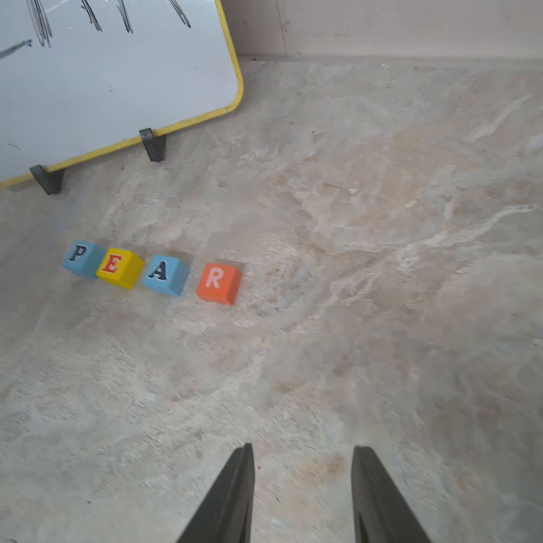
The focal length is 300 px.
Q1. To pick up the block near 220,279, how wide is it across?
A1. Around 3.4cm

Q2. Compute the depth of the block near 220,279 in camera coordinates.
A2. Around 27.1cm

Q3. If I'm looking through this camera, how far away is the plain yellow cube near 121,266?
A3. Around 29.5cm

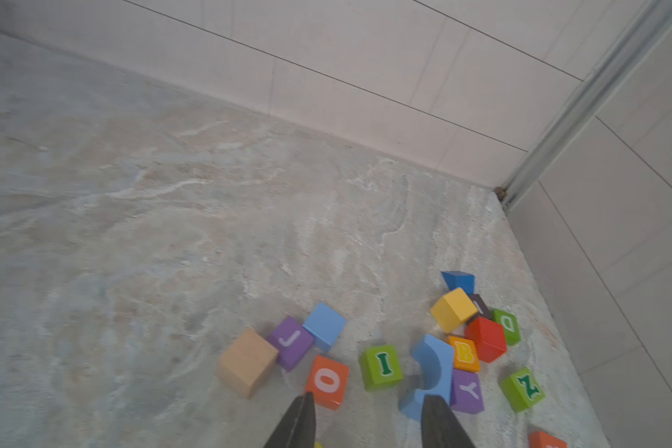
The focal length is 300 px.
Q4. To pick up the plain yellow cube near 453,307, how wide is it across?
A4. Around 4.2cm

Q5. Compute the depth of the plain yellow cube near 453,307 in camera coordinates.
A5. Around 31.4cm

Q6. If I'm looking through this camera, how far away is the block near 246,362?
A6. Around 21.6cm

